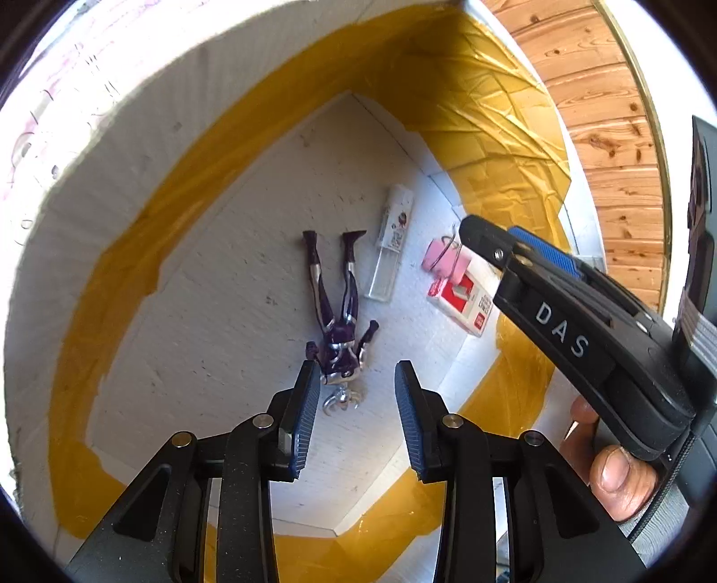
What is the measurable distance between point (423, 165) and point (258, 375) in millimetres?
188

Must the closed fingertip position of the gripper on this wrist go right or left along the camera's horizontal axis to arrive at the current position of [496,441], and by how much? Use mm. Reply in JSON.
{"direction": "right", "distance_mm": 44}

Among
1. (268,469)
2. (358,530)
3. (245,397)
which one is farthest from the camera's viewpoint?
(358,530)

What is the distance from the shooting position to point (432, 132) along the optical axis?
0.517 feet

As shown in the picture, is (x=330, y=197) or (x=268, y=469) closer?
(x=268, y=469)

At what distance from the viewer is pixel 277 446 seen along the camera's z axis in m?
0.071

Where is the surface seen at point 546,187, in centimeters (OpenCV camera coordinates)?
(12.3, -7.0, 13.6)

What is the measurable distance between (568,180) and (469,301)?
125mm

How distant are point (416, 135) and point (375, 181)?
0.152 feet

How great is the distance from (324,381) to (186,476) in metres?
0.119

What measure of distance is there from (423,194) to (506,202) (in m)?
0.065

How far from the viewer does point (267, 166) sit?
0.470 feet

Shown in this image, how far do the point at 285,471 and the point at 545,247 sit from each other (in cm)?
16.7

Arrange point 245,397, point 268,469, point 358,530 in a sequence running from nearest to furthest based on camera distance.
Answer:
1. point 268,469
2. point 245,397
3. point 358,530

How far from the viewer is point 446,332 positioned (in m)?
0.226

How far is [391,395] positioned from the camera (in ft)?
0.669

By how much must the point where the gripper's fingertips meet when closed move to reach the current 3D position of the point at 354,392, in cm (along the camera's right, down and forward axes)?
(0.0, 2.9, 4.8)

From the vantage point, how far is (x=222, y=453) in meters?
0.067

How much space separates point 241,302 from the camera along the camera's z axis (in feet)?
0.476

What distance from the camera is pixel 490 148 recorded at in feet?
0.462

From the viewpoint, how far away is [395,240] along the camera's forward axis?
180mm

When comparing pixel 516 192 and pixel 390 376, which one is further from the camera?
pixel 390 376

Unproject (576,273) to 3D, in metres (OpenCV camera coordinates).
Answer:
(0.122, -0.013, 0.116)

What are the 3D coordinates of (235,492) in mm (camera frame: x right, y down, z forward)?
(-28, 46, 49)

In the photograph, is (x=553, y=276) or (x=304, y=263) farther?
(x=304, y=263)

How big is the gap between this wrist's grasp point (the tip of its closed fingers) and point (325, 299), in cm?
4.9

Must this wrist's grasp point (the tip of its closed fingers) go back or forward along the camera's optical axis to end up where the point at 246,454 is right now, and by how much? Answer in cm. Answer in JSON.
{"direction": "back", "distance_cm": 6.8}
